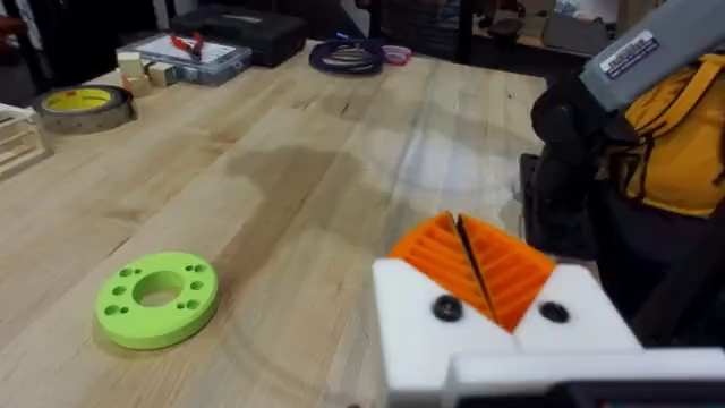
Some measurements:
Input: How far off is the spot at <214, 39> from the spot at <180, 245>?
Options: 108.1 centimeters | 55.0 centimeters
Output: 55.0 centimeters
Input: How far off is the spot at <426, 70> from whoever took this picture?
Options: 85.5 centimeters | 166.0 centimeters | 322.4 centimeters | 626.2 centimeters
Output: 85.5 centimeters
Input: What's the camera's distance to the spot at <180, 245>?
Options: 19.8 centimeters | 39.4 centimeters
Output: 39.4 centimeters
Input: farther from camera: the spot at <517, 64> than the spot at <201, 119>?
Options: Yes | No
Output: Yes
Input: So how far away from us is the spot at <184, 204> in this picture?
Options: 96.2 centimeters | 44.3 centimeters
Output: 44.3 centimeters
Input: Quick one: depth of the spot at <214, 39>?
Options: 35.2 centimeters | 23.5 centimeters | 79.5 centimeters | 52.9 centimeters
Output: 79.5 centimeters
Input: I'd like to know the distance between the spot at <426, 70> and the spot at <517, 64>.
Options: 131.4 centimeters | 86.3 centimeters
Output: 86.3 centimeters
